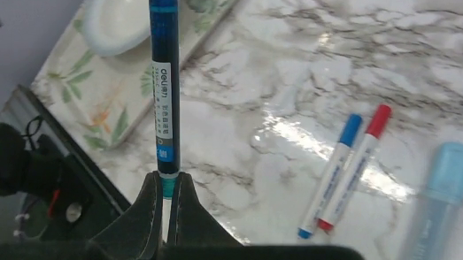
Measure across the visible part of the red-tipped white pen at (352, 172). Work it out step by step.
Real size ≈ 12.3 cm
Edge pixels: (324, 230), (386, 106)
Size in the image = √((386 - 324)² + (230 - 106)²) = 139 px
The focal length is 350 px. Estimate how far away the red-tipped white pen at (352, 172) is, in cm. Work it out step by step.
Depth = focal length · real size / size in the image = 350 · 12.3 / 139 = 31.0 cm
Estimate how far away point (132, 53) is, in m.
0.540
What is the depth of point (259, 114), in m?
0.386
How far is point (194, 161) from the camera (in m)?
0.415
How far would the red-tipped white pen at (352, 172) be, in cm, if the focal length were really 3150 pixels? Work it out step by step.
Depth = focal length · real size / size in the image = 3150 · 12.3 / 139 = 278.7 cm
